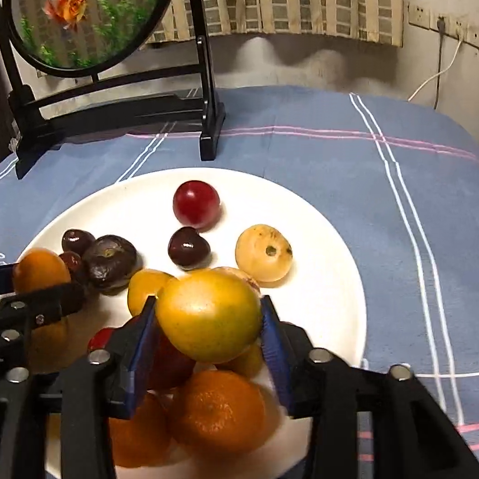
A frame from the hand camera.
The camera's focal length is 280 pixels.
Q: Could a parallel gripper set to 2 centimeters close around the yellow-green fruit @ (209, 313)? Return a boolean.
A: False
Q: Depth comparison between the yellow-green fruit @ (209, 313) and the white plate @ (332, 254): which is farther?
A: The white plate
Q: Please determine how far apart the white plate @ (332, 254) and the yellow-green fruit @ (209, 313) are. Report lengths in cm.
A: 10.8 centimeters
